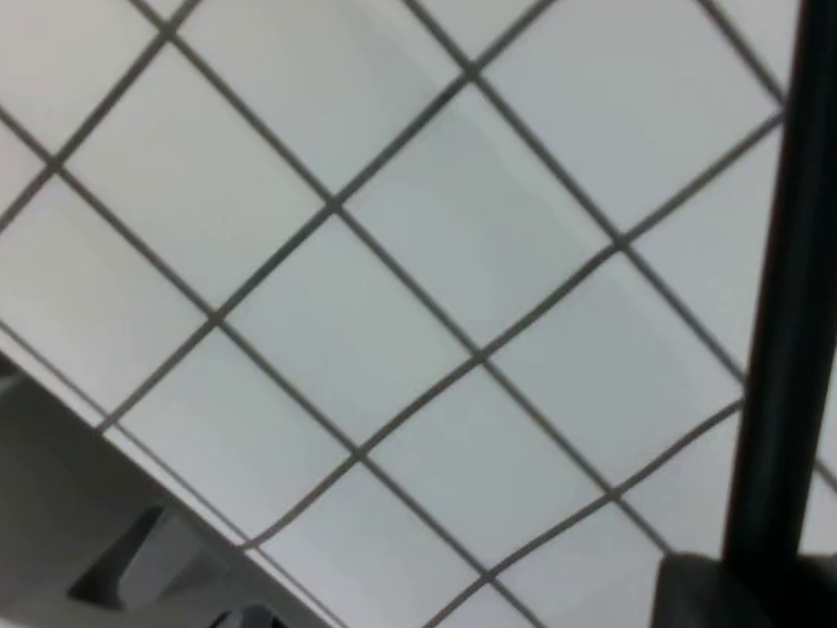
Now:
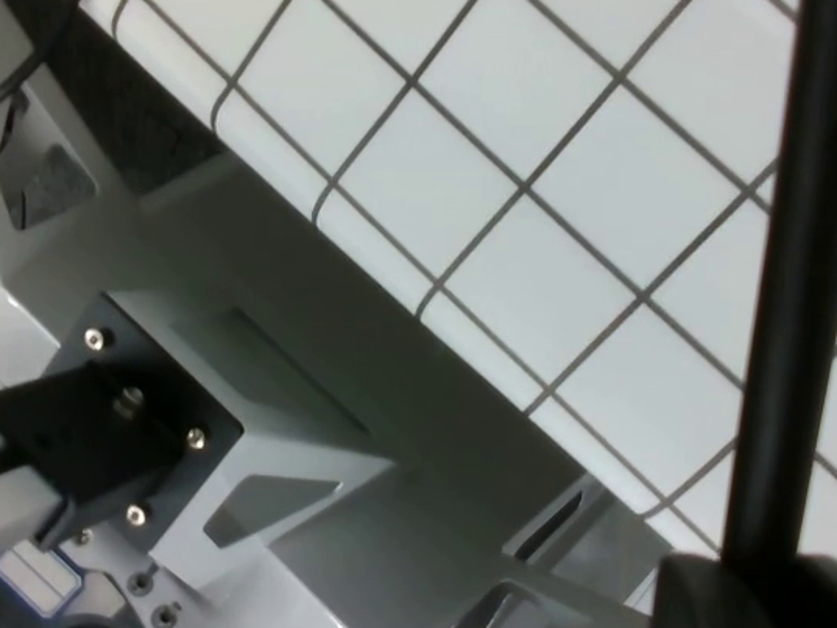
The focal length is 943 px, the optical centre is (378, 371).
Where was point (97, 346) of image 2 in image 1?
out of view
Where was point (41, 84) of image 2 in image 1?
out of view
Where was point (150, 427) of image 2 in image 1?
out of view
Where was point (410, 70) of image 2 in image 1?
out of view
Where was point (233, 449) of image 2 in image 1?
out of view
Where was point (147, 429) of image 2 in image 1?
out of view
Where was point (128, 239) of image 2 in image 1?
out of view
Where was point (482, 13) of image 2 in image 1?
out of view
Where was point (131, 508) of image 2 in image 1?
out of view
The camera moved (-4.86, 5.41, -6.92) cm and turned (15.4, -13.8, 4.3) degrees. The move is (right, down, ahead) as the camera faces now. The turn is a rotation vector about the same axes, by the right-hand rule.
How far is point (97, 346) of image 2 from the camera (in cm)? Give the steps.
Match in image 1: out of view, so can't triangulate
Depth by eye: about 38.7 cm
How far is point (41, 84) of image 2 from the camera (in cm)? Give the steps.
Match in image 1: out of view, so can't triangulate
Depth by eye: about 56.8 cm
